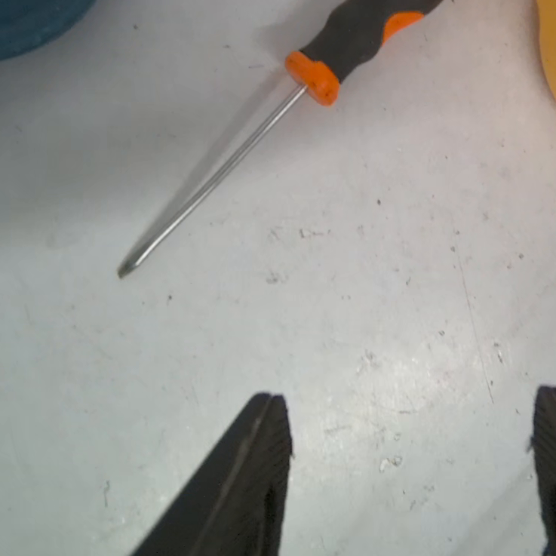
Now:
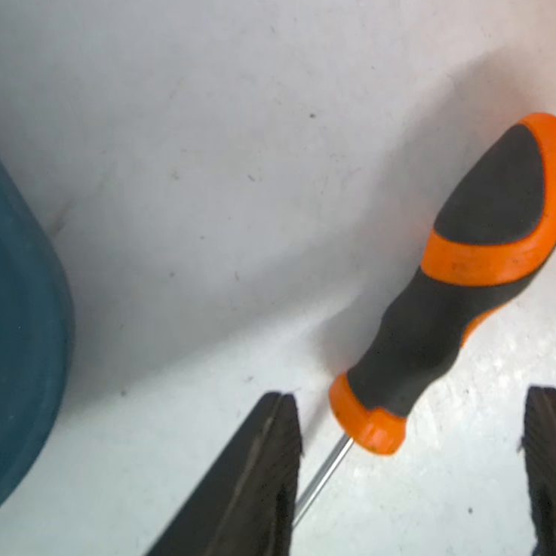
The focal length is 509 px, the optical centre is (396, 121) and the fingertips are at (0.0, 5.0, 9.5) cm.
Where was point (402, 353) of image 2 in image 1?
[341, 28]
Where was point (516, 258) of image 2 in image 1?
out of view
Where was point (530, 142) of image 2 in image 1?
out of view
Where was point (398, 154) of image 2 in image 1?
out of view
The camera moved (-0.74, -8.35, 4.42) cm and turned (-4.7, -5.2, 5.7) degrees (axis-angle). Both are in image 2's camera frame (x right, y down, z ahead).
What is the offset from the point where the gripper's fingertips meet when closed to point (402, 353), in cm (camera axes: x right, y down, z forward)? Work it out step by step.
Same point in image 1: (341, 28)
Lens distortion: small
Corrected for the turn = (341, 28) rotated by (4.7, 5.2, -5.7) degrees = (376, -11)
Disparity in y = -11 - 353 = -364 px
Pixels from centre = -11 - 121 = -132 px
Depth = (focal length · move down - pixels from centre · move ahead) / disparity = (509 · (-8.35) - (-132) · 4.42) / (-364) = (-4250.15 - (-583.44)) / (-364) = -3666.71 / (-364) = 10.1 cm
Right of the camera ≈ 0.1 cm
Down from the camera ≈ 4.3 cm
From the fingertips = (right, down, depth) - fingertips = (0.1, 4.3, 10.1) - (0.0, 5.0, 9.5) = (0.1, -0.7, 0.6) cm
Between the fingers? maybe
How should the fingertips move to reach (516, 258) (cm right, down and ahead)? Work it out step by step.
Same point in image 1: out of view, so can't triangulate
Depth ≈ 10.6 cm
Right of the camera ≈ 2.5 cm
Down from the camera ≈ 2.7 cm
From the fingertips = (right, down, depth) - fingertips = (2.5, 2.7, 10.6) - (0.0, 5.0, 9.5) = (2.5, -2.3, 1.1) cm
Between the fingers? no
